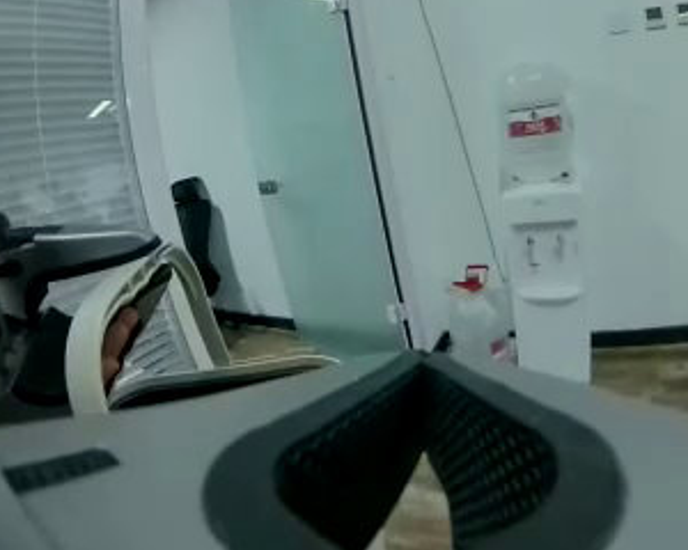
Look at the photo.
Input: What's the camera's distance to the surface at [677, 262], in cm?
Output: Looks like 100.2 centimetres.
Input: Distance from camera: which is greater, the surface at [677, 156] or the surface at [670, 342]?
Output: The surface at [670, 342] is more distant.
Input: Judging by depth only, is the surface at [230, 134] nearer to the viewer than the surface at [503, 344]?
Output: Nope.
Input: Please tell me the depth of the surface at [514, 209] as seen from the camera. I need it in cm.
Output: Roughly 108.2 centimetres.
Input: Find the distance between the surface at [659, 44] and the camera. I need it in cm.
Output: Somewhere near 72.2 centimetres.
